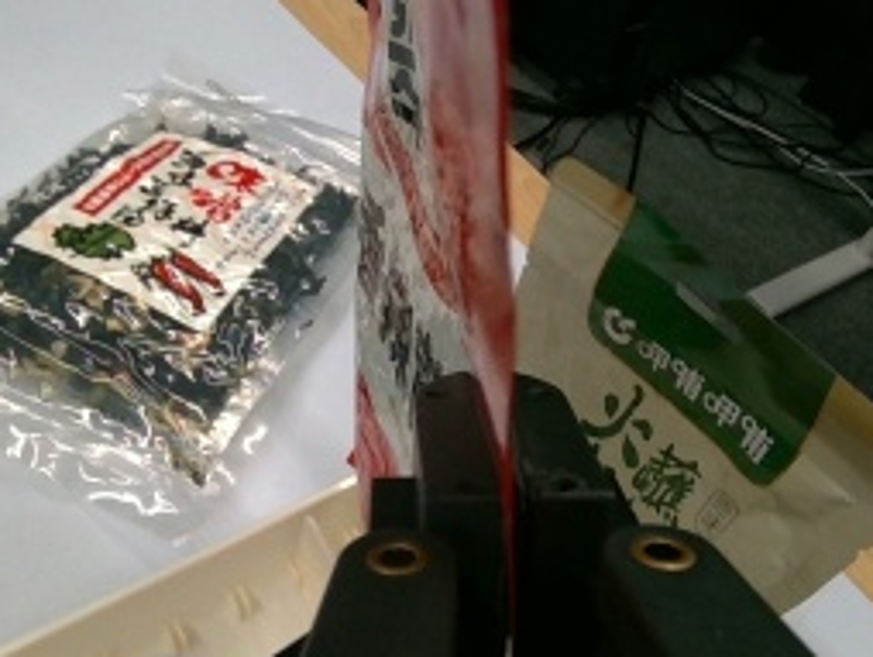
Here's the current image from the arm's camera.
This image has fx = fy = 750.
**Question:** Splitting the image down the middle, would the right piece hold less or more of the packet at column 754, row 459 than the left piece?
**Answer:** More.

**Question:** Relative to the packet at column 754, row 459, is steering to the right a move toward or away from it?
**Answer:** Toward.

